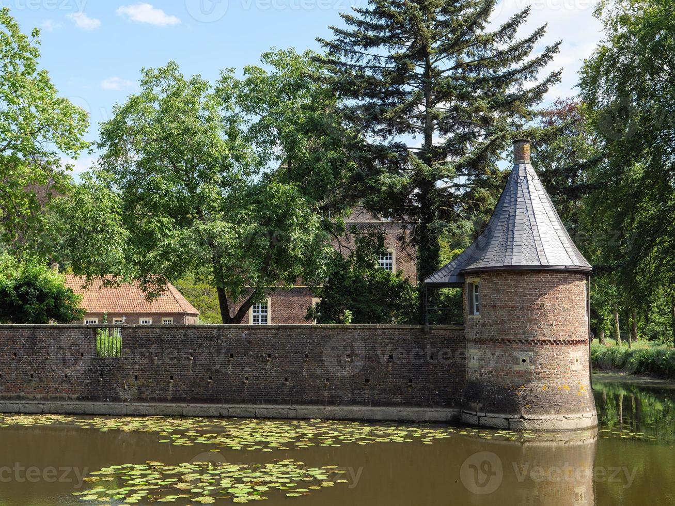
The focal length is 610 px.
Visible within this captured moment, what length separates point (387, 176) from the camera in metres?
18.5

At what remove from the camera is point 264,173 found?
2211 centimetres

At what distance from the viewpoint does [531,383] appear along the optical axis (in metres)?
13.7

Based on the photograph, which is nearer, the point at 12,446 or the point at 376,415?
the point at 12,446

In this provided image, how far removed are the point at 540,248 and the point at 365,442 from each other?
5975 millimetres

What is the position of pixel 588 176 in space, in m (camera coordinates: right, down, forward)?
(12.16, -3.72, 29.41)

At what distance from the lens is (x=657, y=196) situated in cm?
2270

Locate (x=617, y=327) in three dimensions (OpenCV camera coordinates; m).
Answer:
(16.20, 4.28, 35.06)

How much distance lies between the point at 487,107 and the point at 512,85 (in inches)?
78.2

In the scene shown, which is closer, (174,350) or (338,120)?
(174,350)

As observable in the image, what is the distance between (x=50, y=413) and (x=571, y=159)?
26766 millimetres

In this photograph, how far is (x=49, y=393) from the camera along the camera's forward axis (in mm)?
16562

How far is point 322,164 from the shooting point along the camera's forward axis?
2066 cm

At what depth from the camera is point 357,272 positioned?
21.8 metres

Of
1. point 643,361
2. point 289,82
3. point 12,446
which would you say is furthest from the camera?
point 643,361

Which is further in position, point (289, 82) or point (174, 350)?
point (289, 82)

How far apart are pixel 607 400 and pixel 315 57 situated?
15.2 m

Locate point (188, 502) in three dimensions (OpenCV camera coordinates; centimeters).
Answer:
(-201, 337, 822)

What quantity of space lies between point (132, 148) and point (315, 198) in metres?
6.77

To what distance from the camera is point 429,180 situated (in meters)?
19.0

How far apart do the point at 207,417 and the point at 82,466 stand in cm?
547

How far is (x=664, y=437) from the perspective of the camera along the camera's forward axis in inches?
499

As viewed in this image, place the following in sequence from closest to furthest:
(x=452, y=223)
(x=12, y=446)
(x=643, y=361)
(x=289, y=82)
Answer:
(x=12, y=446)
(x=452, y=223)
(x=289, y=82)
(x=643, y=361)
